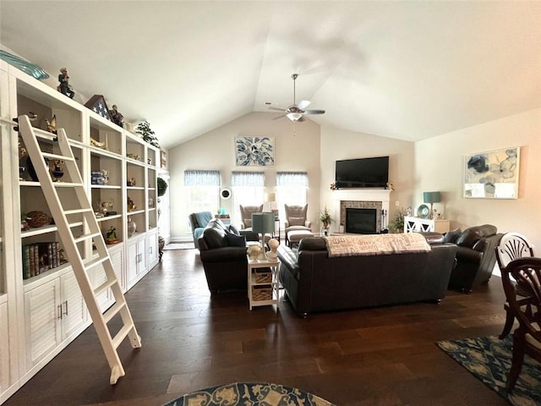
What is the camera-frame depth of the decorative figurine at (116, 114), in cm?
318.4
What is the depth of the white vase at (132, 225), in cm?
372.3
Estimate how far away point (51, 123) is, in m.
2.162
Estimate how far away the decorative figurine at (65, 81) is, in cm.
224.6
